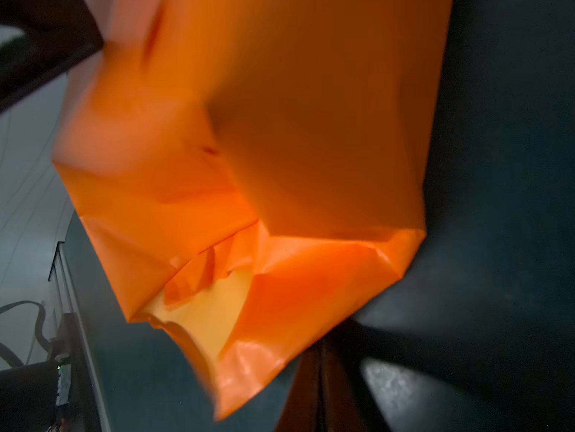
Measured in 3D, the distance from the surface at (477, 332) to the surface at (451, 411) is 0.9 inches.
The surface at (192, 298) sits 5.9 inches from the camera.
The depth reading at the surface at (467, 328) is 2.7 inches.
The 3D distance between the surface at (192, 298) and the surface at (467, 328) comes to 5.2 inches.
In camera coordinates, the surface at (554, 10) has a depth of 2.4 inches.
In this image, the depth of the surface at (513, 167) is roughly 2.5 inches.
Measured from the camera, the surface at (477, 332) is 2.6 inches away.
